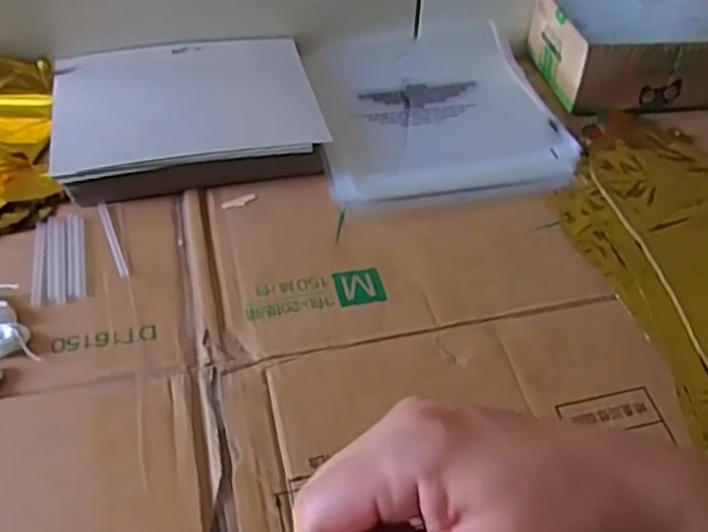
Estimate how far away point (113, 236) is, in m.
0.515
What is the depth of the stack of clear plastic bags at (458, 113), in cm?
65.2
